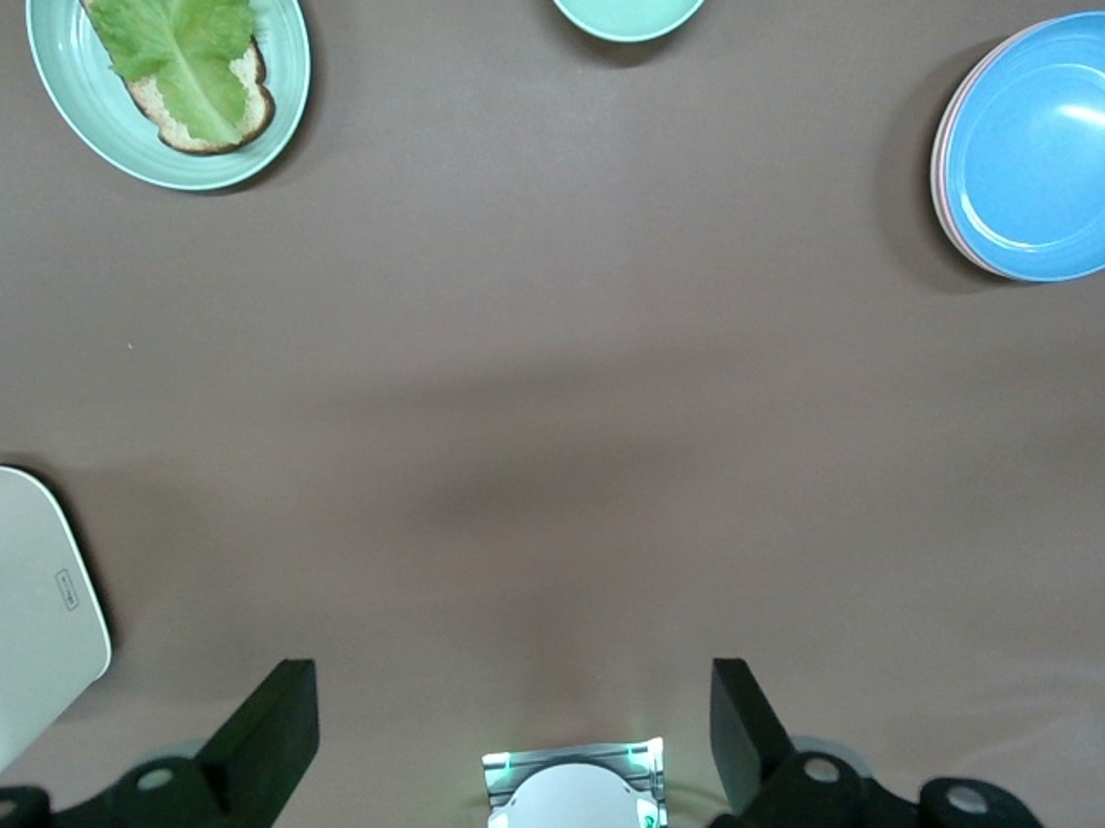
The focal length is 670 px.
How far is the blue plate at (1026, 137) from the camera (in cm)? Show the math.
Real size: about 18.5 cm
Edges: (1023, 37), (1023, 278)
Apparent size = 278 - 37 = 241 px
Depth = focal length * real size / apparent size = 670 * 18.5 / 241 = 51.4 cm
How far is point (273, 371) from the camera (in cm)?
58.3
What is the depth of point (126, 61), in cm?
48.5
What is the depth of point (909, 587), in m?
0.673
